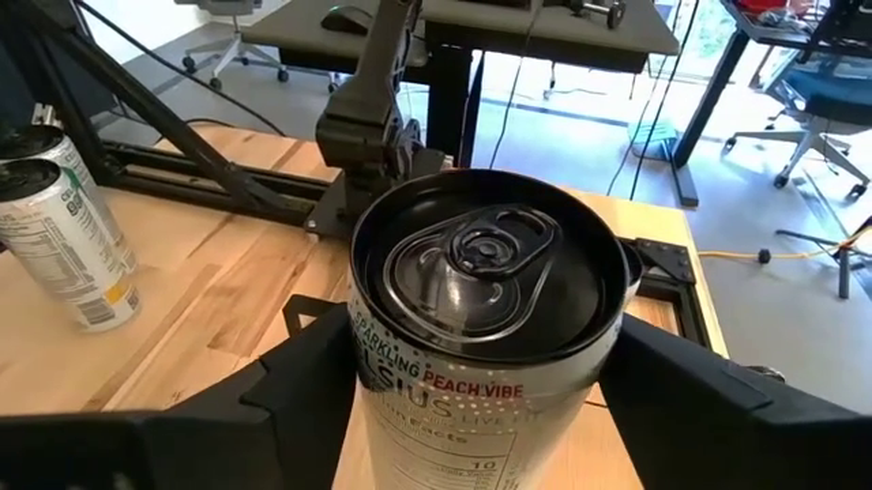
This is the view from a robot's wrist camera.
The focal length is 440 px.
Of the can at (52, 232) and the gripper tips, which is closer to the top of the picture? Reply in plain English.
The can at (52, 232) is nearer the top of the picture than the gripper tips.
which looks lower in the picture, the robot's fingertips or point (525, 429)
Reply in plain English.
In the picture, point (525, 429) appears lower than the robot's fingertips.
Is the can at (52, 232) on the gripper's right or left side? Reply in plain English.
Hmm, left.
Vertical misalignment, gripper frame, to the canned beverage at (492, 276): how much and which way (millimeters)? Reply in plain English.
Target offset 19 mm up.
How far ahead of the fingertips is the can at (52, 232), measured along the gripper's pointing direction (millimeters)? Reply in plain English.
217 mm along the approach axis.
